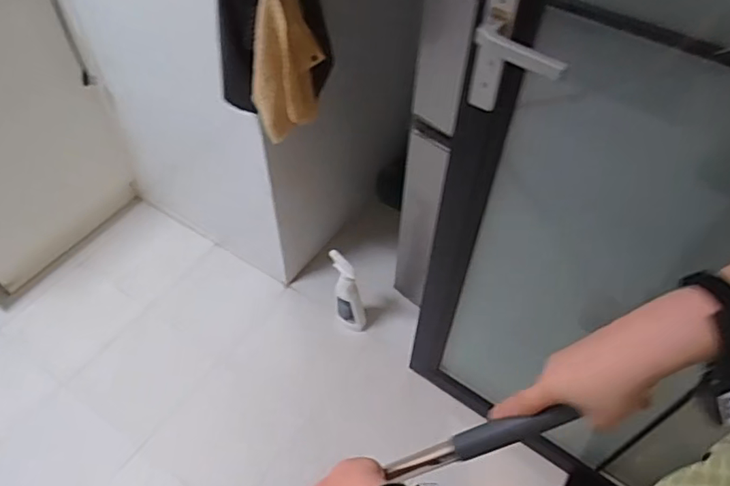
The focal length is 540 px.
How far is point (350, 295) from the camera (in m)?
1.423
